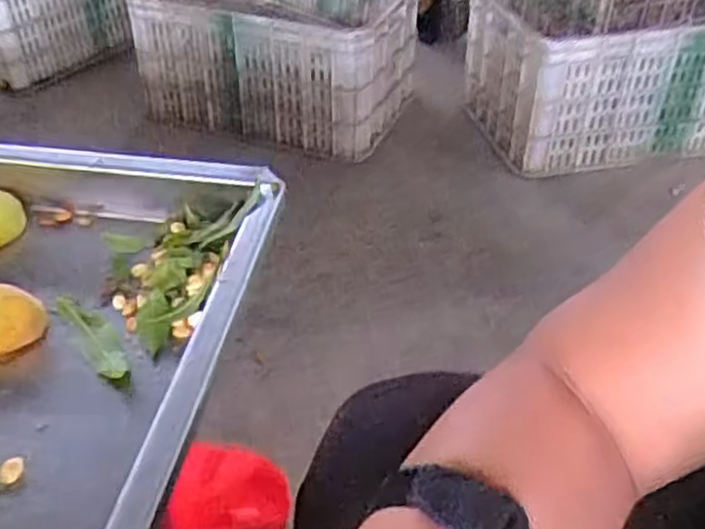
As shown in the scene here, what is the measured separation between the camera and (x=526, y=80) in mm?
1309

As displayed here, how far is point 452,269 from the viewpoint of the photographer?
1236 millimetres

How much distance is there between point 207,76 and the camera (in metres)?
1.576

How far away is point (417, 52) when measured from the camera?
1.667 m

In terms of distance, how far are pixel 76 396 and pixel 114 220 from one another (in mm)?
201

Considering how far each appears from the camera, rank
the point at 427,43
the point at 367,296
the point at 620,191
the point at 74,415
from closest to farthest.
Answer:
the point at 74,415, the point at 367,296, the point at 620,191, the point at 427,43

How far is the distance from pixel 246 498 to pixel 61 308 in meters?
0.210

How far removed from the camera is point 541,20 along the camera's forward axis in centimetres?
139.2

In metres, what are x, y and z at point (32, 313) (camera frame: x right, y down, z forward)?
(-0.233, 0.036, 0.534)

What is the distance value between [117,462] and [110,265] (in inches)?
7.63

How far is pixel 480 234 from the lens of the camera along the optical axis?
130.9 centimetres

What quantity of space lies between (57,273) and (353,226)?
2.415ft

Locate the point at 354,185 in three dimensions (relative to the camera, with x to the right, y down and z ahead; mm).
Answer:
(3, -148, 1395)

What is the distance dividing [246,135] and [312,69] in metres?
0.220

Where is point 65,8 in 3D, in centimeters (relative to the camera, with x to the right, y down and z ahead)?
(-63.9, -57.0, 159.8)

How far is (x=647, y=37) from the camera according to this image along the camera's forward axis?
1307 millimetres

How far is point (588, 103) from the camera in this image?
1.360m

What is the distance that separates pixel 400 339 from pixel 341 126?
1.665ft

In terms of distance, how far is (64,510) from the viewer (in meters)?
0.425

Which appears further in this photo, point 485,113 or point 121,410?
point 485,113

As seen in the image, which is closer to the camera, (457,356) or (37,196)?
(37,196)

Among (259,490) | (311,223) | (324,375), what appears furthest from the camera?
(311,223)

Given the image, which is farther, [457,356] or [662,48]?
[662,48]
